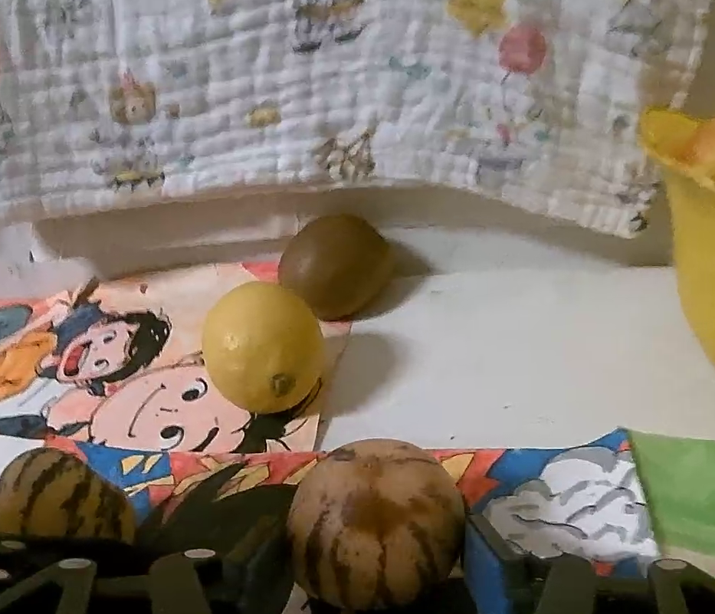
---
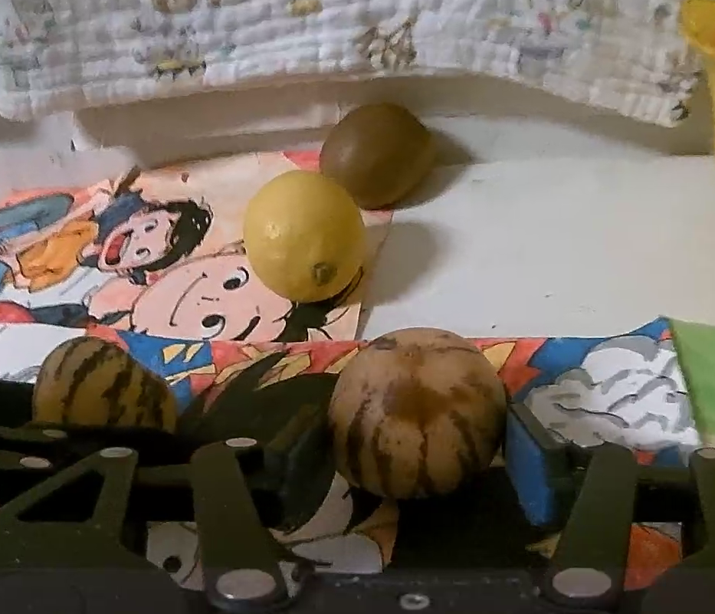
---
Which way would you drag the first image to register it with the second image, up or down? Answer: up
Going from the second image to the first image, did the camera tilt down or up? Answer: up
